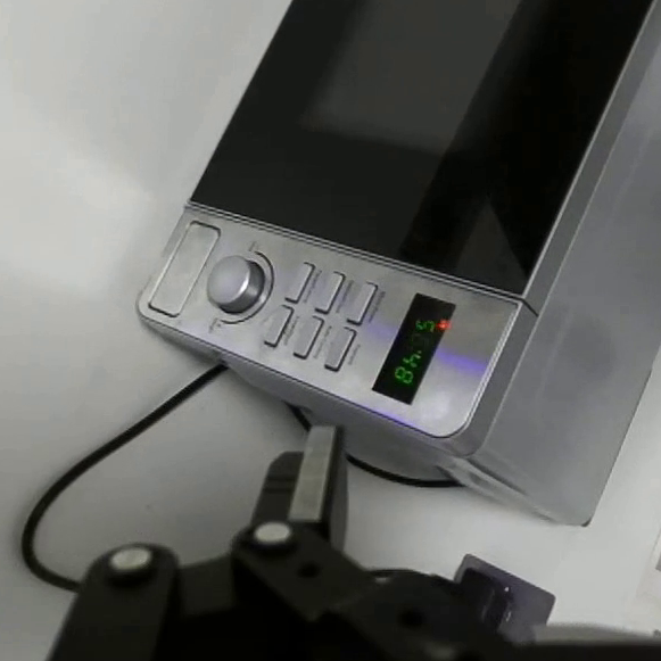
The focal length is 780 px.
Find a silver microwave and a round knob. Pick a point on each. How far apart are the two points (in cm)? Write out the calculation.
Silver microwave: pixel (430, 249), depth ≈ 40.2 cm
Round knob: pixel (238, 278), depth ≈ 43.6 cm
Offset in the image plane ≈ 10.7 cm
Depth offset = 43.6 - 40.2 = 3.4 cm
Straight-line distance = √(offset in the image plane² + depth offset²) = √(10.7² + 3.4²) = 11.2 cm
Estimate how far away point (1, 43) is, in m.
0.38
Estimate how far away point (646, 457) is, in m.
0.63
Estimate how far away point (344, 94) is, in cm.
46.7
